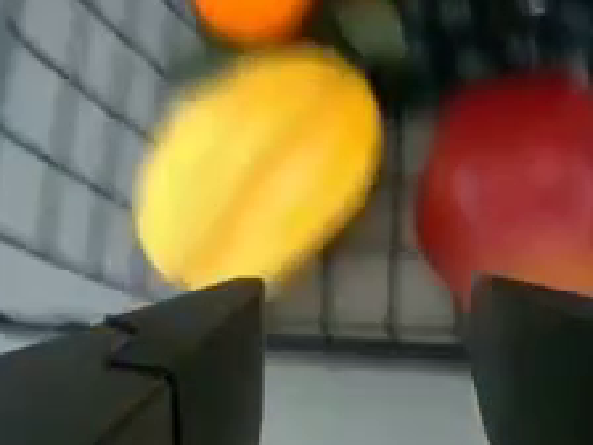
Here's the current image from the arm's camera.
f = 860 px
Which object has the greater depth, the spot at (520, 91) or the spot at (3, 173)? spot at (3, 173)
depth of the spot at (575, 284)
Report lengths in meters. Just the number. 0.249
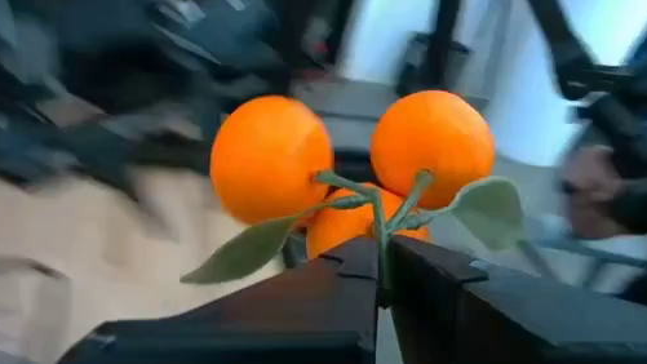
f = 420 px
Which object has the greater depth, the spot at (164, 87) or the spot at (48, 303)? spot at (48, 303)
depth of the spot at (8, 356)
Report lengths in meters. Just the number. 0.346
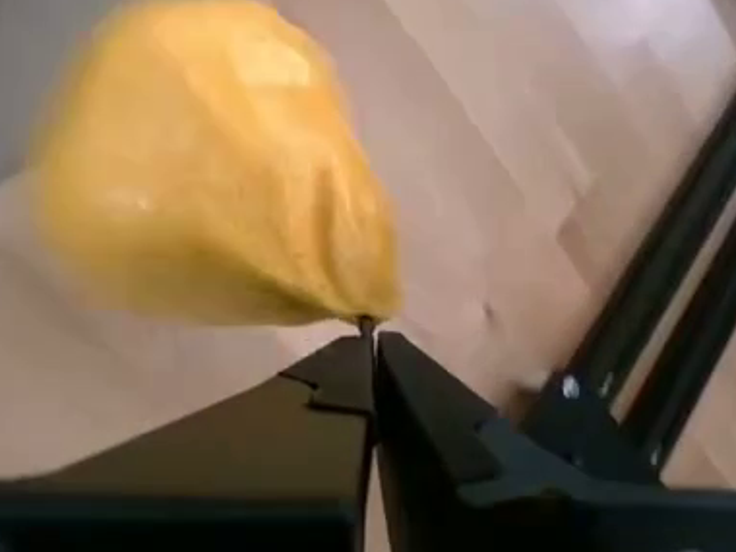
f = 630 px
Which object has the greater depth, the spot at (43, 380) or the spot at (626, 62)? spot at (626, 62)
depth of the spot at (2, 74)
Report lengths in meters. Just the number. 0.197
